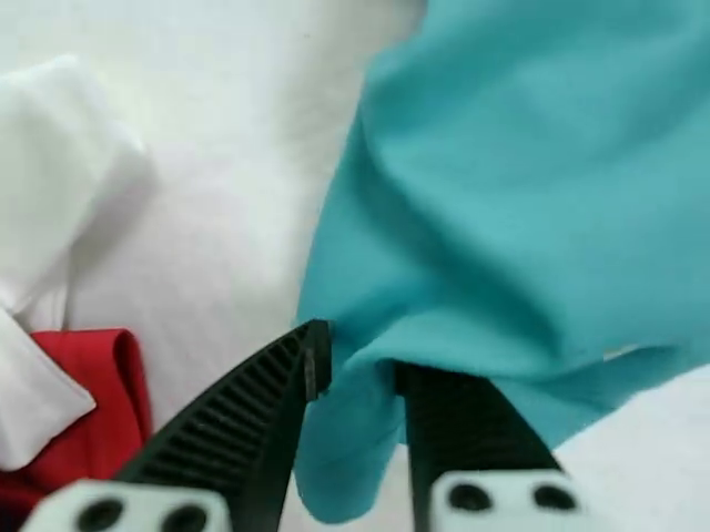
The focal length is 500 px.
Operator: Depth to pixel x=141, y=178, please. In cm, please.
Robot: Depth: 14.2 cm.
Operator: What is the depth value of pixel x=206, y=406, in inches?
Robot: Close to 3.8 in.
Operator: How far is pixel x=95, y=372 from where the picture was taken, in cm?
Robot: Around 14.5 cm.
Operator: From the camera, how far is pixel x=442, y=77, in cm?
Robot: About 11.7 cm from the camera.
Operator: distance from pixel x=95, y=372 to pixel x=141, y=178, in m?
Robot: Estimated: 0.057 m.
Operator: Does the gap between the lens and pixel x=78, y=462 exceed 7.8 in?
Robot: No
